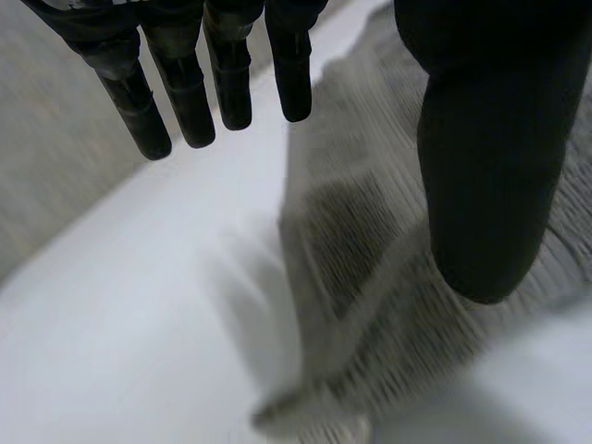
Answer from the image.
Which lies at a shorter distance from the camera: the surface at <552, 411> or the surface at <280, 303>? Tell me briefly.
Pretty sure it's the surface at <552, 411>.

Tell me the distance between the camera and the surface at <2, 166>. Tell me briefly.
It's roughly 20.3 inches from the lens.

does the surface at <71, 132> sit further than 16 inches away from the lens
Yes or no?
Yes.

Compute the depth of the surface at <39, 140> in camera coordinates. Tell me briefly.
Looks like 20.7 inches.

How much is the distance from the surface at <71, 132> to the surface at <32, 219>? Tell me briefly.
Looks like 5.8 inches.

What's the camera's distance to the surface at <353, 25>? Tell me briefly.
I'd say 23.2 inches.

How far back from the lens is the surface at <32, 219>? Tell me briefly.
About 21.8 inches.

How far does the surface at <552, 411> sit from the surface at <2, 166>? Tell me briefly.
About 26.3 inches.

